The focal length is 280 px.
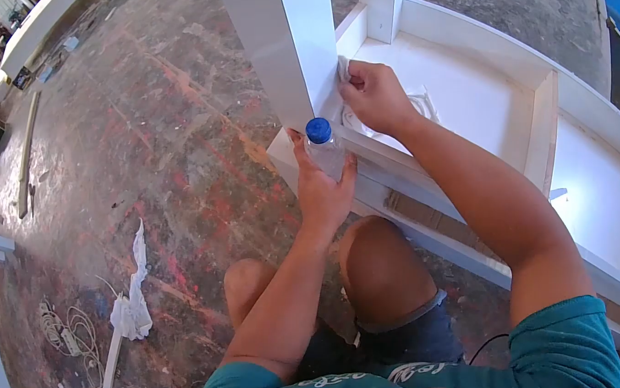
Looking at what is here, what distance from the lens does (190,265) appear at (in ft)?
3.258

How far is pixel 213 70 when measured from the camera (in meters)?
1.289

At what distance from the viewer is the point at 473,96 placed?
1.627 feet

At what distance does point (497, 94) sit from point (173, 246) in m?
1.180

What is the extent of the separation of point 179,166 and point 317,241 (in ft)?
3.140

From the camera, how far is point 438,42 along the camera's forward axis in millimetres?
550

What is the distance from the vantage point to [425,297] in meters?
0.436

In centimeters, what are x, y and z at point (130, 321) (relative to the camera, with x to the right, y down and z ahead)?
(-76.4, 54.0, 92.4)

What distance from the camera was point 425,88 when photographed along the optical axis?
513 mm

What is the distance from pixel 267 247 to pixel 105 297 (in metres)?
0.852

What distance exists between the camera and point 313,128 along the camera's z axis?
1.142 feet

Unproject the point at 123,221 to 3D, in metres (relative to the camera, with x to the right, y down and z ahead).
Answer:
(-0.867, 0.134, 1.096)

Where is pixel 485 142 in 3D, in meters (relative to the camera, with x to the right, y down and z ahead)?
(0.335, -0.098, 0.460)

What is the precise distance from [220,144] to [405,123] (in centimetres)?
93.1

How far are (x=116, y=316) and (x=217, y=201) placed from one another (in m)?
0.715

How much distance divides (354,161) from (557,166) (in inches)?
21.13

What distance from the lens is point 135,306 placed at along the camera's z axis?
96.7 centimetres

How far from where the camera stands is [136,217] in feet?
3.594
